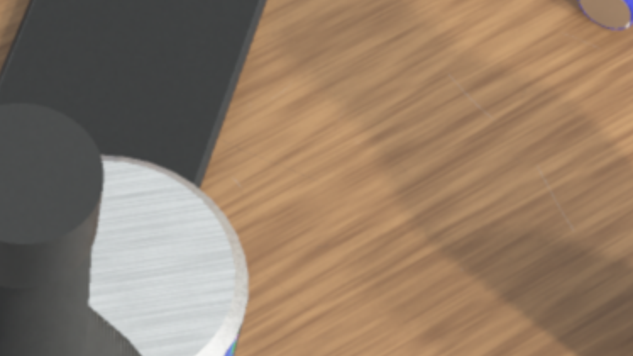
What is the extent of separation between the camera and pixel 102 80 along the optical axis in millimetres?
865

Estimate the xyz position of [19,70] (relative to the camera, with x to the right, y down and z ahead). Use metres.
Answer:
(-0.093, -0.034, 0.863)

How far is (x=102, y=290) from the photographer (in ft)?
2.337

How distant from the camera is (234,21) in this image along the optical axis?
884mm

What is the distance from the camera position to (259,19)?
889 mm

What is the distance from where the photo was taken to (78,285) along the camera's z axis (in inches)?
20.78

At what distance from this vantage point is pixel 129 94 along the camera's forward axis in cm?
86.4

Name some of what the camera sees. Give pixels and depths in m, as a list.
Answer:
- phone [149, 2]: 0.883 m

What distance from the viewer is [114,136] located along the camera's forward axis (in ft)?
2.807

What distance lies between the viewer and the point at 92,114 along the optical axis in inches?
33.80
